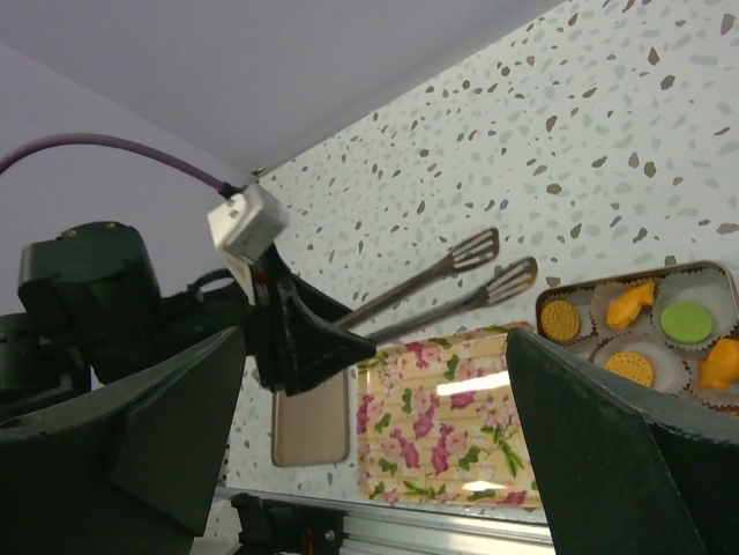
In the camera's view, would moving the gripper a little to the right bring it sideways nearer to the pleated white paper cup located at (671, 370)?
A: no B: yes
B: yes
From the wrist camera's view, if the gripper slides right, is it moving toward or away from the pleated white paper cup?
A: away from B: toward
B: toward
If this photo were flipped top-to-bottom, on which side of centre would the brown tray located at (661, 272) be: right or left?
A: left B: right
B: right
If the brown tray located at (661, 272) were shoved to the right across the picture, would it head toward the edge or the middle?
A: the edge B: the middle
A: the edge
